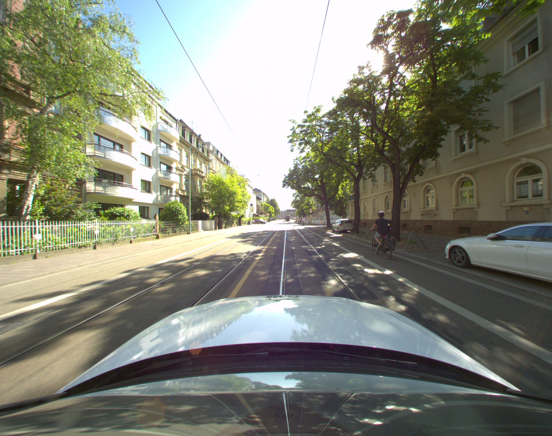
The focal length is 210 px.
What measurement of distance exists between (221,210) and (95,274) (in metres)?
25.3

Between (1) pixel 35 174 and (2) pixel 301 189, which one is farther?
(2) pixel 301 189

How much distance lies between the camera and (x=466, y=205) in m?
12.1

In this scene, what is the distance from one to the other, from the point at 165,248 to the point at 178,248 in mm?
1097

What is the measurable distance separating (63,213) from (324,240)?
15.7 m

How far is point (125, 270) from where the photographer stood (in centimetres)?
628

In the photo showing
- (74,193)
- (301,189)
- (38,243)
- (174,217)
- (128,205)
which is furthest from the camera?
(301,189)

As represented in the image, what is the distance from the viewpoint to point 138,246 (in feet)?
38.1

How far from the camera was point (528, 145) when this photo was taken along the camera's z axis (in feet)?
28.9

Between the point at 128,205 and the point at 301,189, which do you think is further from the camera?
the point at 301,189

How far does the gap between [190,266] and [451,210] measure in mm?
15157

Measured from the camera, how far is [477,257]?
588 centimetres

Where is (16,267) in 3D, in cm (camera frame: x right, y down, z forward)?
(-853, 161, 669)

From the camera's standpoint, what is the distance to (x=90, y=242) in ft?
33.6

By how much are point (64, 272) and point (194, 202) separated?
25603 millimetres

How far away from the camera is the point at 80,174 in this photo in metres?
10.6

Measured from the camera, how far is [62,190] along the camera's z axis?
12261 millimetres

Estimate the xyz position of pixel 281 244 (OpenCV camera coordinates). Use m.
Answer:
(0.07, 1.62, 12.16)

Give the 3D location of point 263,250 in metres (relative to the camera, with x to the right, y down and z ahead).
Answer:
(-0.80, 1.60, 9.85)

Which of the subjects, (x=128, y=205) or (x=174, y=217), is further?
(x=128, y=205)

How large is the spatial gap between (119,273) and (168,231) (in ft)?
40.4

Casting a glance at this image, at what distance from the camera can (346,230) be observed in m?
21.5

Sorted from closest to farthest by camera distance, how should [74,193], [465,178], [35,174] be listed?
1. [35,174]
2. [465,178]
3. [74,193]
